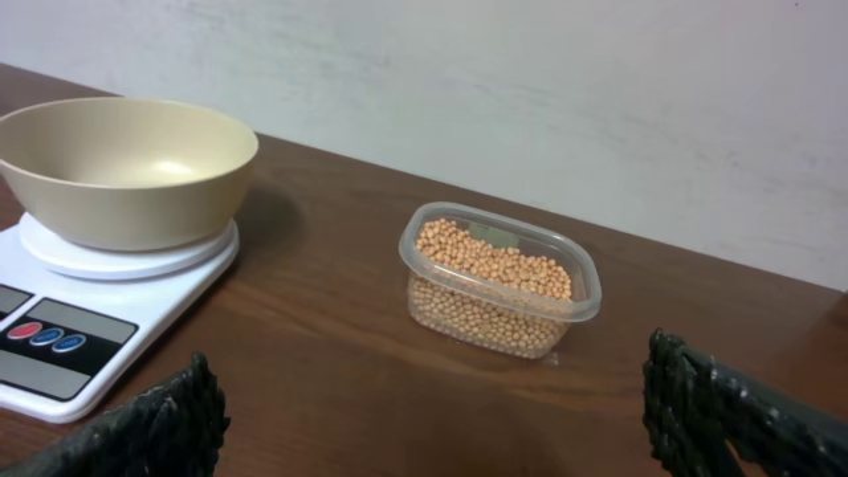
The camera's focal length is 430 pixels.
Operator: How far in front of the end effector tip, along its axis, is the bowl located at x=125, y=170?
1. 47 centimeters
2. 29 centimeters
Robot: 2. 29 centimeters
Operator: does the gripper need to shift left to line up with the small white rectangular kitchen scale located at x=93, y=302
1. No
2. Yes
Robot: 2. Yes
Operator: Sideways, where's the bowl located at x=125, y=170 compared to the fingertips?
1. right 26 centimeters
2. left 26 centimeters
Robot: 2. left 26 centimeters
